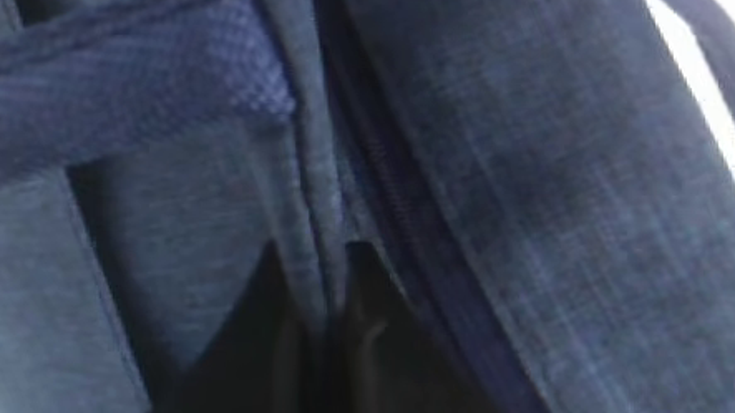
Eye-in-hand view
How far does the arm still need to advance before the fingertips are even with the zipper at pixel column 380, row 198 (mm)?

22 millimetres.

